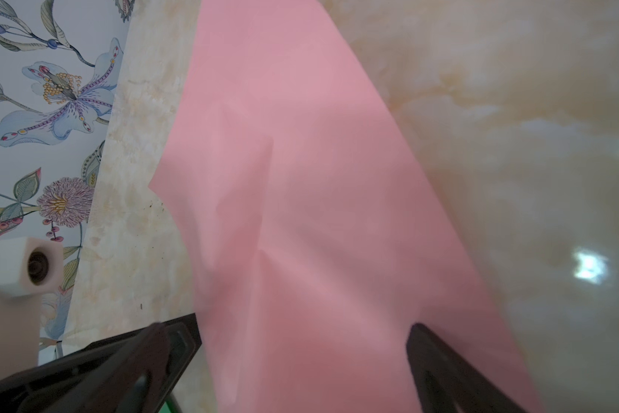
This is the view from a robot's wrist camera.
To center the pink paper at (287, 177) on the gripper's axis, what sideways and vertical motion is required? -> Left 0.1 cm, up 3.8 cm.
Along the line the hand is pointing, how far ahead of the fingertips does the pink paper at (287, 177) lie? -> 6.1 cm.
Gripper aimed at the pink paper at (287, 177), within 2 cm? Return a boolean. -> False
